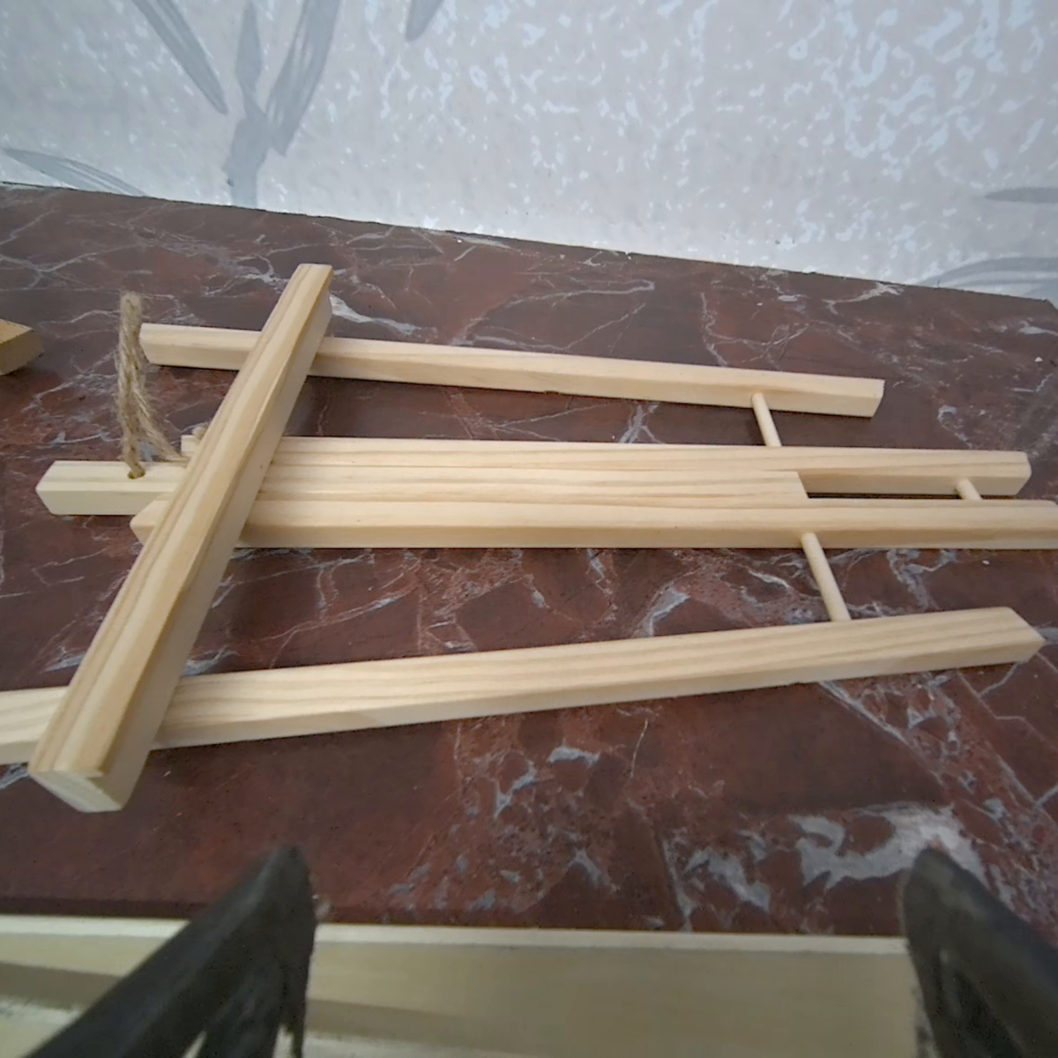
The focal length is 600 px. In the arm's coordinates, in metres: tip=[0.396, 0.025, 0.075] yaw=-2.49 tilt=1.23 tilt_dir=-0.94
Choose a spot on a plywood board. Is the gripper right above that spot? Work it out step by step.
Plywood board: pixel (554, 981)
Where the gripper would land: (588, 961)
Offset right in the image ≈ -0.007 m
Offset up in the image ≈ -0.003 m
Image right, in the arm's axes = (cos(yaw), sin(yaw)) = (cos(-2.49), sin(-2.49)) = (-0.795, -0.606)
Image up, in the arm's axes = (-sin(yaw), cos(yaw)) = (0.606, -0.795)
Move = offset right × image right + offset up × image up = -0.007 × (-0.795, -0.606) + (-0.003) × (0.606, -0.795) = (0.004, 0.007) m
Goal = tip + move = (0.396, 0.025) + (0.004, 0.007) = (0.400, 0.032) m
Distance to move = √(0.004² + 0.007²) = 0.008 m
Lined up (within 0.02 m)? 0.008 < 0.02, so yes
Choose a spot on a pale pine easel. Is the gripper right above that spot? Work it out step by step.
Pale pine easel: pixel (508, 514)
Where the gripper would land: (588, 961)
Offset right in the image ≈ -0.033 m
Offset up in the image ≈ 0.125 m
Image right, in the arm's axes = (cos(yaw), sin(yaw)) = (cos(-2.49), sin(-2.49)) = (-0.795, -0.606)
Image up, in the arm's axes = (-sin(yaw), cos(yaw)) = (0.606, -0.795)
Move = offset right × image right + offset up × image up = -0.033 × (-0.795, -0.606) + 0.125 × (0.606, -0.795) = (0.102, -0.079) m
Goal = tip + move = (0.396, 0.025) + (0.102, -0.079) = (0.498, -0.054) m
Distance to move = √(0.102² + (-0.079)²) = 0.129 m
Lined up (within 0.02 m)? 0.129 ≥ 0.02, so no
